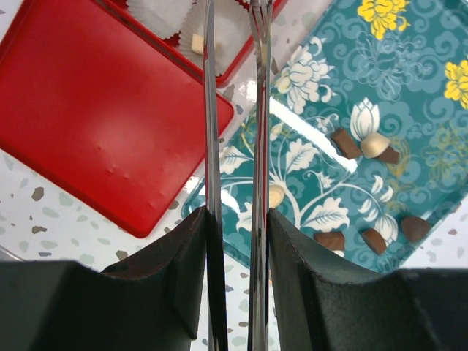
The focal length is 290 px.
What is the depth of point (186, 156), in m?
0.342
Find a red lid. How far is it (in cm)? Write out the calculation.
Position in the image: (101, 113)
Endpoints: (48, 178), (140, 38)
Span in pixels = √((140 - 48)² + (178 - 38)²) = 168 px
True span ≈ 19.9 cm
Distance from the camera = focal length × true span / span in pixels = 290 × 19.9 / 168 = 34.4 cm
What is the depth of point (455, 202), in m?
0.344
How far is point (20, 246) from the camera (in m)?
0.366
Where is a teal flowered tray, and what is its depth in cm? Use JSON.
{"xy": [381, 66], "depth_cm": 32.0}
